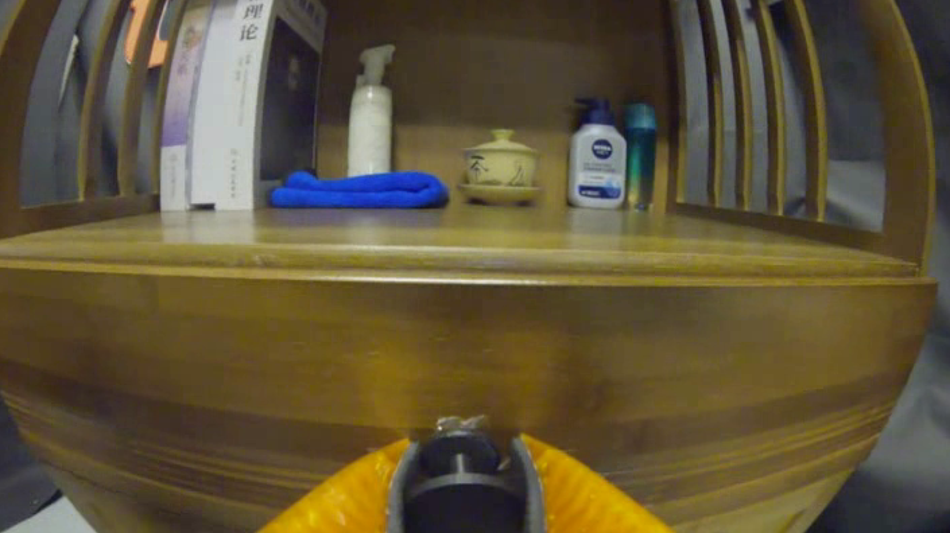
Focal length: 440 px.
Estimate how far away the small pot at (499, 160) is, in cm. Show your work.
True span: about 6.7 cm
Edges: (465, 155), (536, 159)
Apparent span = sqrt((536 - 465)^2 + (159 - 155)^2) = 71 px
Depth = focal length * true span / apparent span = 440 * 6.7 / 71 = 41.5 cm
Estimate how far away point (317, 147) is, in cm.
44.8
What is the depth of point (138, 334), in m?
0.122
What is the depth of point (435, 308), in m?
0.126
